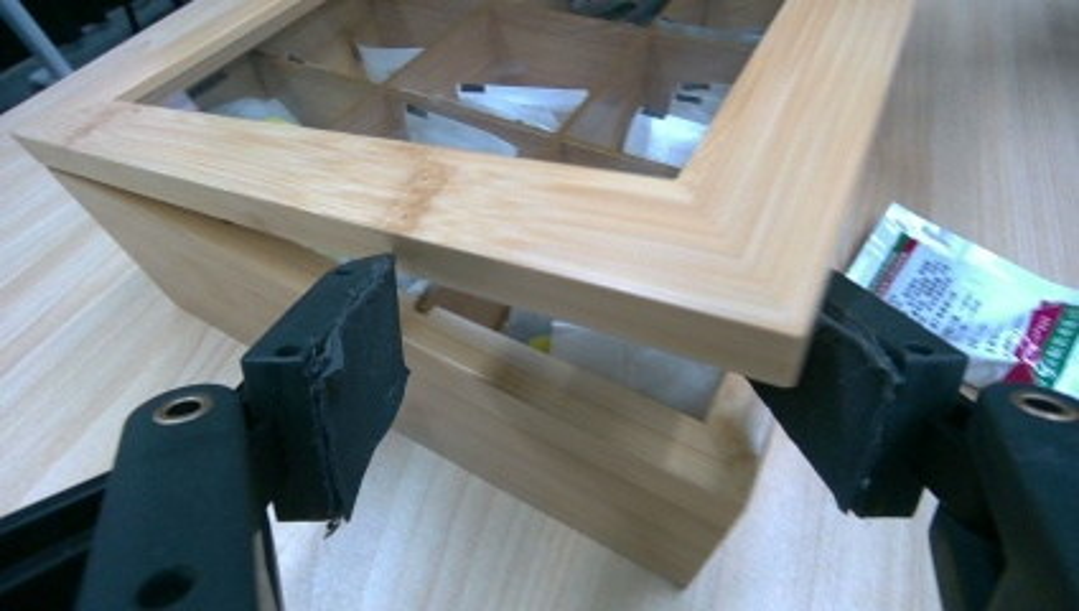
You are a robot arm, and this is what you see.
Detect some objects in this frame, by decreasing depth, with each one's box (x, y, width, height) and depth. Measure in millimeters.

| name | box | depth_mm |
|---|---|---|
| white tea packet | [356, 43, 69, 41] | 254 |
| white tea packet | [206, 97, 94, 28] | 210 |
| white tea packet | [458, 84, 130, 48] | 201 |
| white tea packet | [623, 107, 84, 61] | 200 |
| white tea packet | [847, 204, 232, 193] | 189 |
| white tea packet | [405, 107, 112, 51] | 188 |

